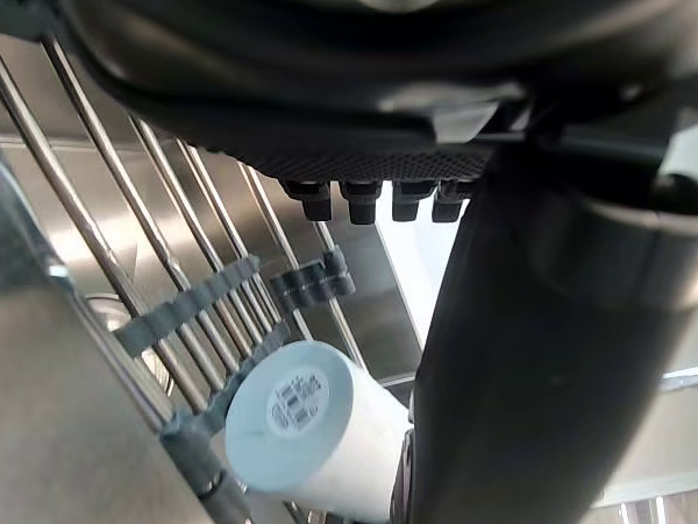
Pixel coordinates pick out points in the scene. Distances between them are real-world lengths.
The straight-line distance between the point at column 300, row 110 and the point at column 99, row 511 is 0.092 metres.
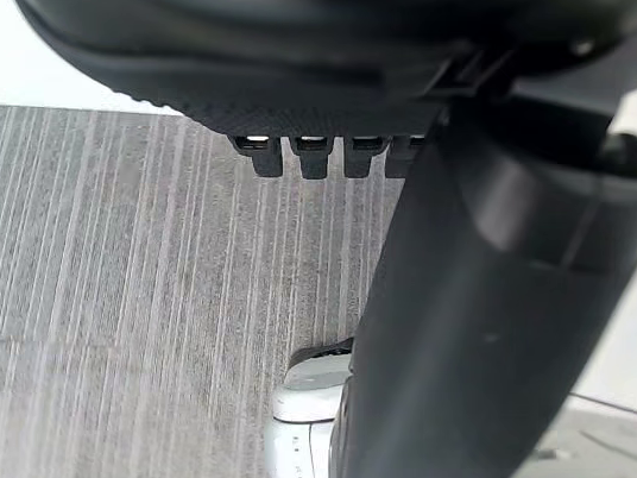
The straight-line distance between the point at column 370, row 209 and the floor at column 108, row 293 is 0.475 metres.
